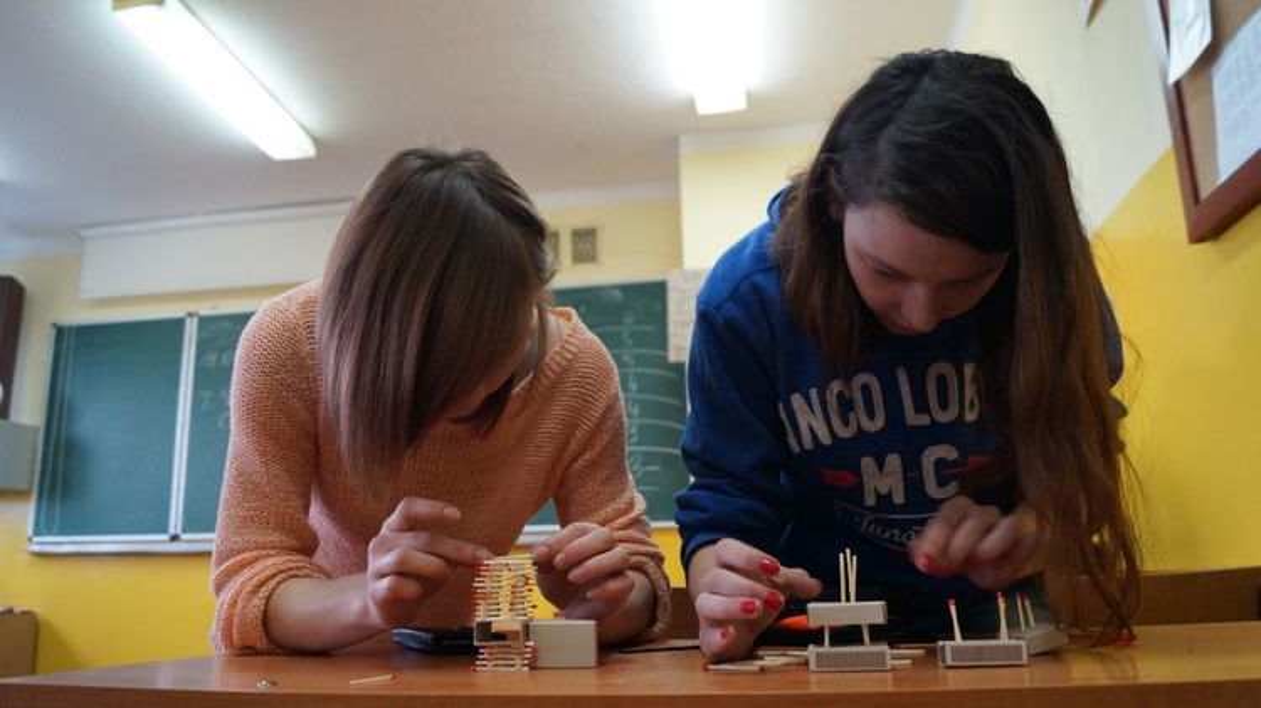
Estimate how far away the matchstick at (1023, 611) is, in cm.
71.9
